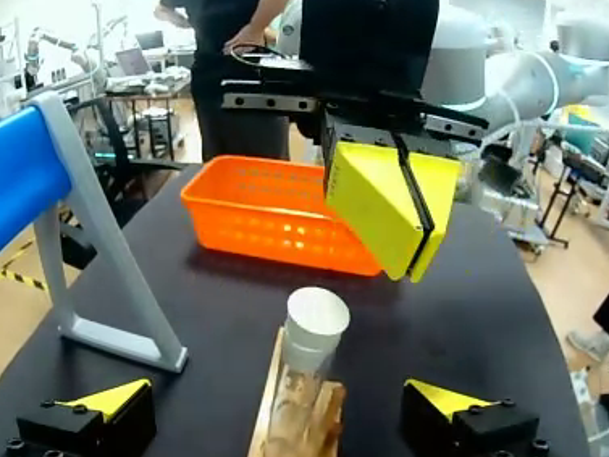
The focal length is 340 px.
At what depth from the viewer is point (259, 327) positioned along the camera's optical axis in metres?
0.37

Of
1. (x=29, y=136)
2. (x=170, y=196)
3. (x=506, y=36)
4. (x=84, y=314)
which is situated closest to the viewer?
(x=29, y=136)

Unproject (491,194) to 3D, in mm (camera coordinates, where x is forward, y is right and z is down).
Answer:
(1895, 1160, -230)

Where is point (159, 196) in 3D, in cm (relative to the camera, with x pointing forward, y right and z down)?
(60.1, -27.0, -6.5)

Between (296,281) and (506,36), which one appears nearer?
(296,281)

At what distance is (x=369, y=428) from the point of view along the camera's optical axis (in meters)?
0.28

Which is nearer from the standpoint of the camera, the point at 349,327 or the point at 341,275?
the point at 349,327

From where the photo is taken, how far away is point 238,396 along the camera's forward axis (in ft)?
0.97

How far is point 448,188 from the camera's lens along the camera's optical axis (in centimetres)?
10.4

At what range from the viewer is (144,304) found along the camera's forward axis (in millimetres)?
266

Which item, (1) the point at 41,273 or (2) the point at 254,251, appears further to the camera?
(1) the point at 41,273

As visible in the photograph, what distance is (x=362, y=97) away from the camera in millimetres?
152

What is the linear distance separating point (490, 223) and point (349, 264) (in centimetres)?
38.1

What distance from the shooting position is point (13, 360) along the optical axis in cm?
26.9

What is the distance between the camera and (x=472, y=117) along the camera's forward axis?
163 millimetres

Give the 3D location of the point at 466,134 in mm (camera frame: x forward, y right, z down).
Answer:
(167, 88, -52)

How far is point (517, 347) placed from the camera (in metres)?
0.37

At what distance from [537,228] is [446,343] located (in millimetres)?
2255

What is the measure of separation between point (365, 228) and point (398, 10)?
4.42 inches

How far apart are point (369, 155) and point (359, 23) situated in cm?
8.1

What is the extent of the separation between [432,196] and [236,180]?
48.3cm

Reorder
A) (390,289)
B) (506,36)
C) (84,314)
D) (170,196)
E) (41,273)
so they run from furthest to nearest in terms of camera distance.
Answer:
(41,273), (506,36), (170,196), (390,289), (84,314)

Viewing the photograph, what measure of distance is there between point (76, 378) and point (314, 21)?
0.38m
